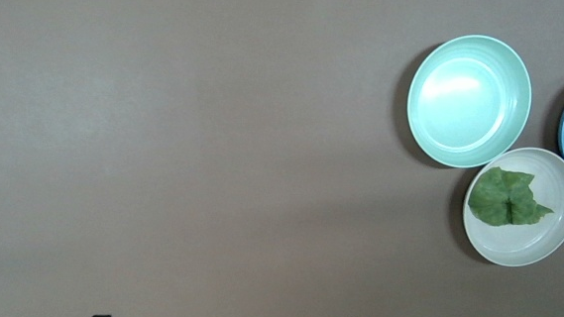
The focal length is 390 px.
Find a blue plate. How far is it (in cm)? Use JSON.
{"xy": [469, 101], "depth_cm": 60.6}
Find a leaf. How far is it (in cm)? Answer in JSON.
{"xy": [502, 197], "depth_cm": 61.3}
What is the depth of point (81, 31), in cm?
54.9
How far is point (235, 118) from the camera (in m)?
0.586
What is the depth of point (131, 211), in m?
0.597
